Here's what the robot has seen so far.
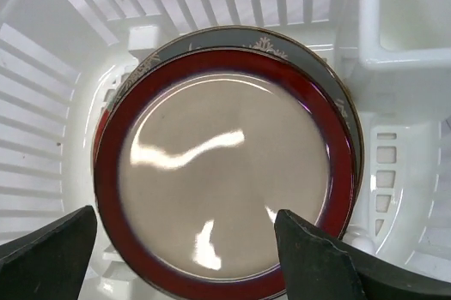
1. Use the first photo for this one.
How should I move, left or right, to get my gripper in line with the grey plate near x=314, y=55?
right
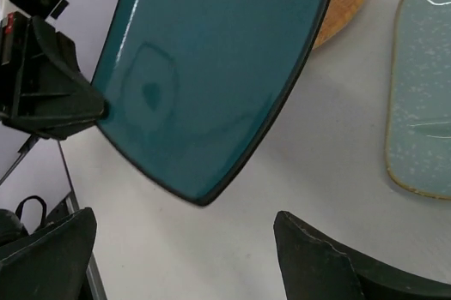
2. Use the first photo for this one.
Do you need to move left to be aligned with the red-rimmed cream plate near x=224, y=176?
no
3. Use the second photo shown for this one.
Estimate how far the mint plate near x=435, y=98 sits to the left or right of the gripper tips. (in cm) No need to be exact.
right by 22
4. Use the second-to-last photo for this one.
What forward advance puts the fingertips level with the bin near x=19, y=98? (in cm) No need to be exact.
18
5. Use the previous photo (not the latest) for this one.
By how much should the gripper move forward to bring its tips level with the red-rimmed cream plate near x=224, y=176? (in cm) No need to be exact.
9
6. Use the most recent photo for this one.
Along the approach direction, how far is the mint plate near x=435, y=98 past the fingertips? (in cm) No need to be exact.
17
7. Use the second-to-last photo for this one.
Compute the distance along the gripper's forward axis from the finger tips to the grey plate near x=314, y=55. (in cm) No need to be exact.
15
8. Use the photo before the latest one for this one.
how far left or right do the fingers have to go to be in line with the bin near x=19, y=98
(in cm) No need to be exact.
left by 17
